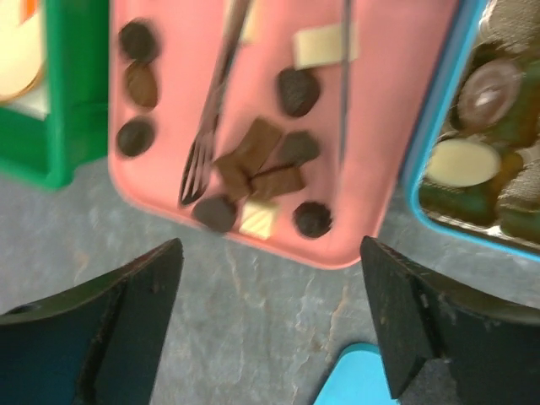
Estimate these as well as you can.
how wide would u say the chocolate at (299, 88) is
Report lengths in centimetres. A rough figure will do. Somewhere near 3 centimeters.
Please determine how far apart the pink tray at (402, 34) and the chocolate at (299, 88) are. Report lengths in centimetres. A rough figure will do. 7 centimeters or so.
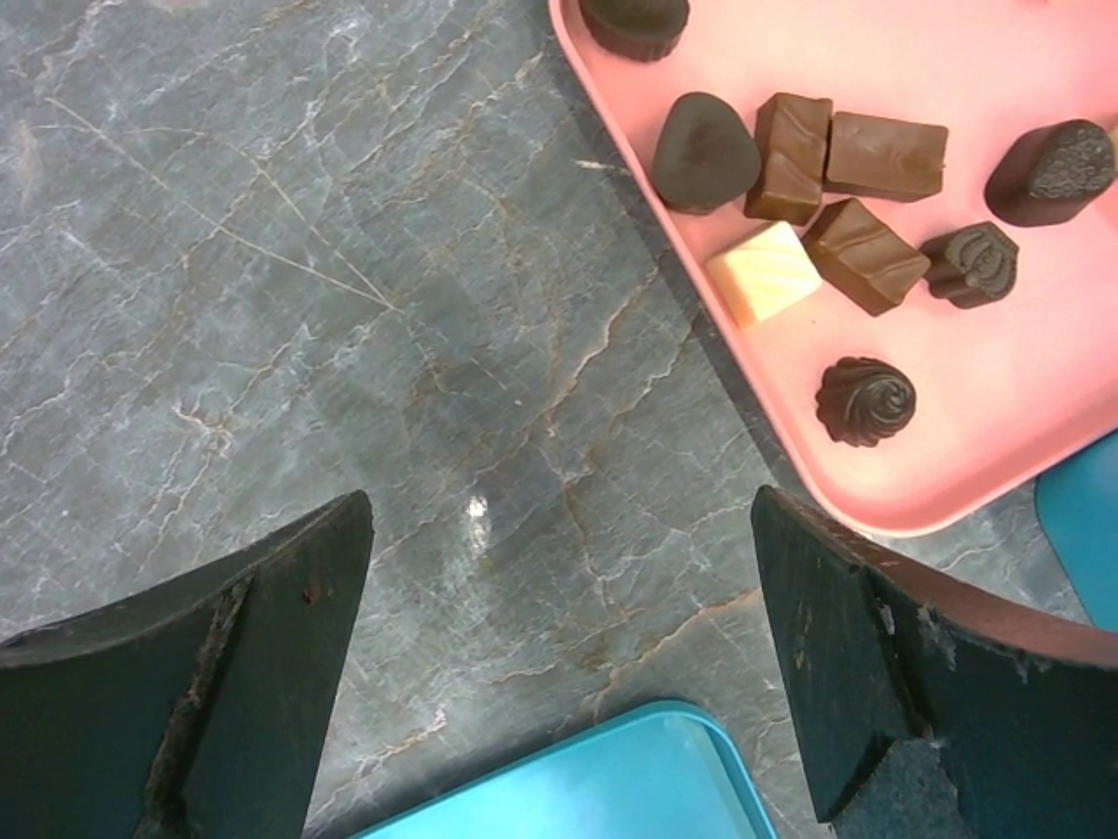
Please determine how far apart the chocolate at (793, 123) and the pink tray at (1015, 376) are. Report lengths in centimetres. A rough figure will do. 11 centimeters or so.
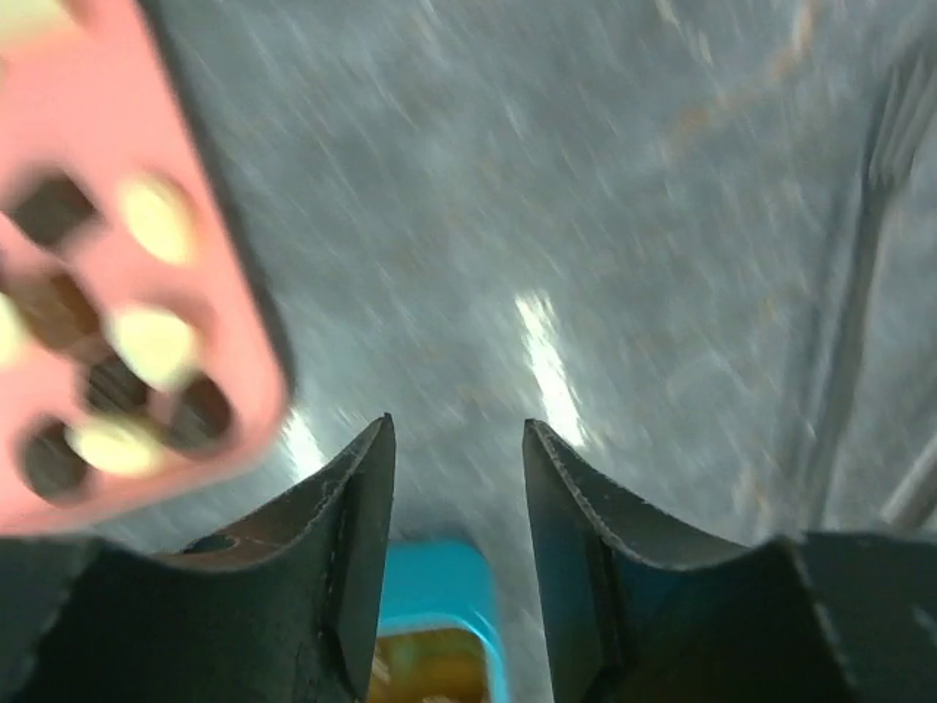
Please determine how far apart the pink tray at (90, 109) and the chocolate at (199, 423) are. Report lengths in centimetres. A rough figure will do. 14 centimeters or so.
